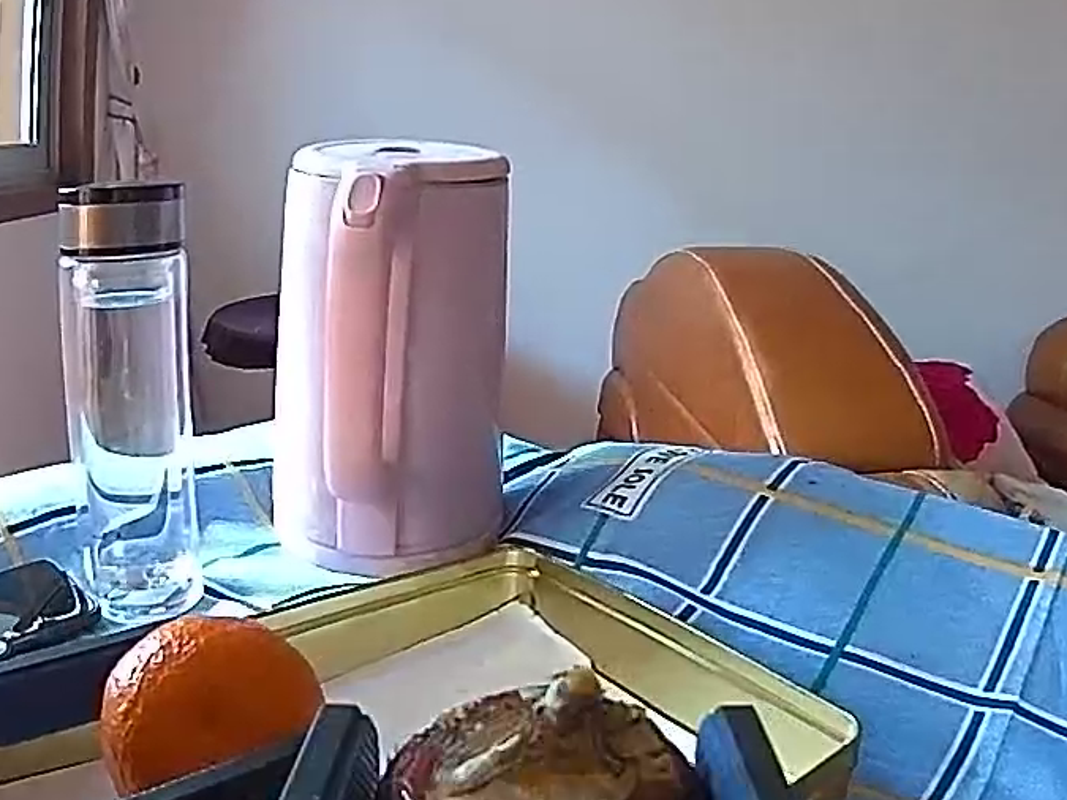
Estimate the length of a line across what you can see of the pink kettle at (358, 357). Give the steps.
Real size ≈ 12.4 cm
Opposite edges: (277, 355), (503, 361)
Size in pixels = √((503 − 277)² + (361 − 355)²) = 226 px
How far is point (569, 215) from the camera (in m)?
2.491
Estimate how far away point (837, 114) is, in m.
2.364
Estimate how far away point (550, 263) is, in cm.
253.7
